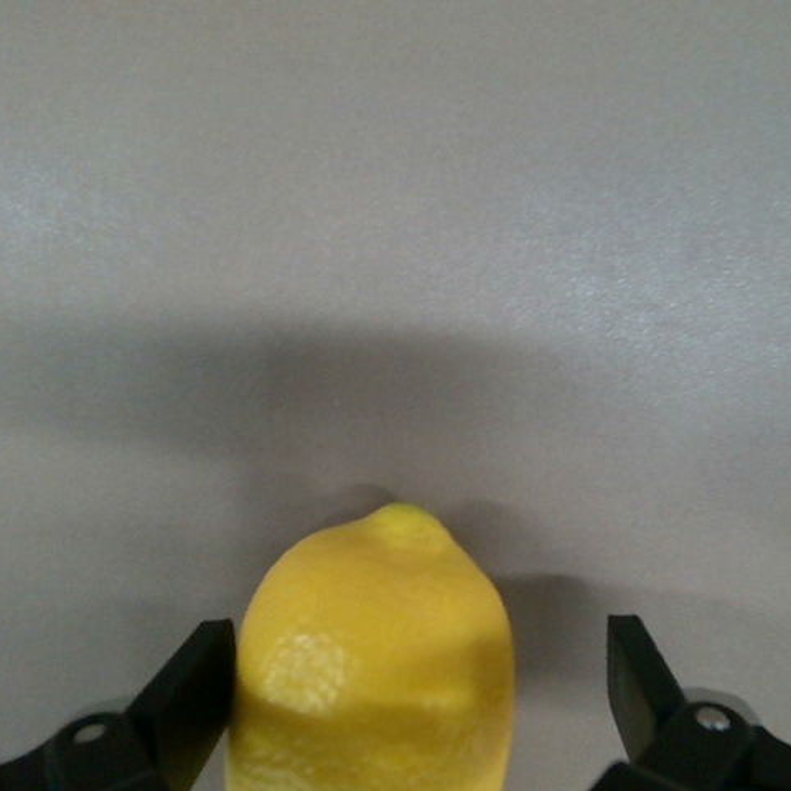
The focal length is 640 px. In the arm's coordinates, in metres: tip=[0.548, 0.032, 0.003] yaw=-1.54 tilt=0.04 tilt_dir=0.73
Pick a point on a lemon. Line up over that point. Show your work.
Lemon: at (376, 658)
Spot straight below the gripper: (421, 630)
Gap right in the picture: about -0.005 m
Gap up in the picture: about 0.013 m (as if seen from straight overhead; perspective puts the point's pixel below the landing spot)
Picture right, in the arm's axes = (cos(yaw), sin(yaw)) = (cos(-1.54), sin(-1.54)) = (0.031, -1.000)
Picture up, in the arm's axes = (-sin(yaw), cos(yaw)) = (1.000, 0.031)
Move = gap right * picture right + gap up * picture up = -0.005 * (0.031, -1.000) + 0.013 * (1.000, 0.031) = (0.013, 0.005) m
Goal = tip + move = (0.548, 0.032) + (0.013, 0.005) = (0.561, 0.037) m
Distance to move = sqrt(0.013^2 + 0.005^2) = 0.014 m
Lined up before moving (within 0.02 m)? 0.014 < 0.02, so yes
